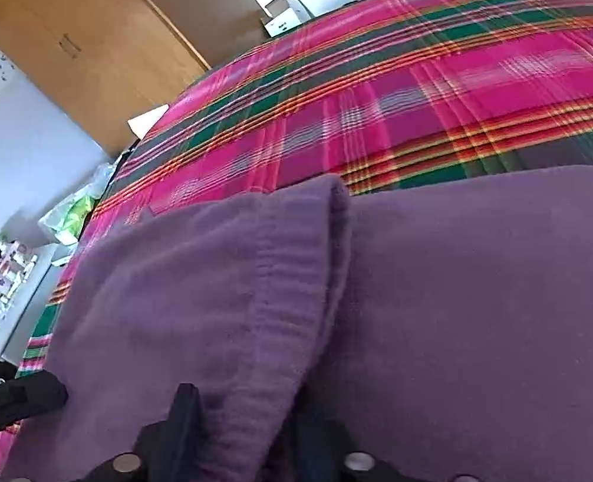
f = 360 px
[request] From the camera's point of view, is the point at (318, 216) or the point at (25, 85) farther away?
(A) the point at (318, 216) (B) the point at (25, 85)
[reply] (B) the point at (25, 85)
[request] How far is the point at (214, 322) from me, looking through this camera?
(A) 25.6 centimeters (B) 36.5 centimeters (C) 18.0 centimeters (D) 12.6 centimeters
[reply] (D) 12.6 centimeters
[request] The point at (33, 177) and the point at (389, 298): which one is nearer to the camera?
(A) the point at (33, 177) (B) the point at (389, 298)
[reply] (B) the point at (389, 298)
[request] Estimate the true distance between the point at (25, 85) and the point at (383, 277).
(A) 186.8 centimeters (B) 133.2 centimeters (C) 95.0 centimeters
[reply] (A) 186.8 centimeters
